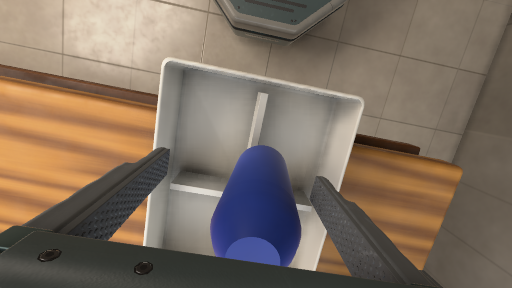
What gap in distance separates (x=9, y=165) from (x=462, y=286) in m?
1.629

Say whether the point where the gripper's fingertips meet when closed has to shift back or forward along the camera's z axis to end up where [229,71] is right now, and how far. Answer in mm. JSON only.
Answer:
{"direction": "forward", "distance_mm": 79}

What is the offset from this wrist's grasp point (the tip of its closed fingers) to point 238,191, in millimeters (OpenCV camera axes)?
(-1, 8, -34)

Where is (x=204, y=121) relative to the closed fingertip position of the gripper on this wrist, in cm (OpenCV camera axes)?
(-7.3, -6.4, 17.7)

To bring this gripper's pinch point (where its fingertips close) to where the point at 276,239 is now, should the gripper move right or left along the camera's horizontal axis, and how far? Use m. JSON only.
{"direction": "right", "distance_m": 0.025}

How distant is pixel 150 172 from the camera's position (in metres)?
0.159

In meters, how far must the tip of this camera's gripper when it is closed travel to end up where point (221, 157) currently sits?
0.198

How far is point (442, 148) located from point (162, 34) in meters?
1.477

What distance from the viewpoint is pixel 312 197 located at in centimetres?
20.5

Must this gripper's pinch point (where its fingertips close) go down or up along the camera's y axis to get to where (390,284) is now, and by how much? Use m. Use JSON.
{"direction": "down", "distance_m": 0.019}

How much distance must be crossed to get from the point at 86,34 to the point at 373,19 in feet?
4.174

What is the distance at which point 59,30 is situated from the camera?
1011mm

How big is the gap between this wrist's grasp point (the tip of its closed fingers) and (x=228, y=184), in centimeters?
1.6

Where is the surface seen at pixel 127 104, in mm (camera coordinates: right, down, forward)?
(-210, -65, 382)

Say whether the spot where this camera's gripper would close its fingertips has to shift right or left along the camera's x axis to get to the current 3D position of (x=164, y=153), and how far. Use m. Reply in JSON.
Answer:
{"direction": "left", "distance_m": 0.060}

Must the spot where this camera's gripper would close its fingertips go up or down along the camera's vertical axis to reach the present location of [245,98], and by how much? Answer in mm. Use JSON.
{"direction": "up", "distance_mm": 101}

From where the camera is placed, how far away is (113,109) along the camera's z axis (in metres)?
0.377

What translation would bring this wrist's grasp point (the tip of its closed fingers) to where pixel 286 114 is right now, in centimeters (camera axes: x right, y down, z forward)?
(6.2, -7.6, 18.0)

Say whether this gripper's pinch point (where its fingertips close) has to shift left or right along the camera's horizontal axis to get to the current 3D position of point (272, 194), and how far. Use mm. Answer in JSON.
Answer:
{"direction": "right", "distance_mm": 24}

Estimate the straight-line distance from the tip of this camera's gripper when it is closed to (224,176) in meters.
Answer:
0.207
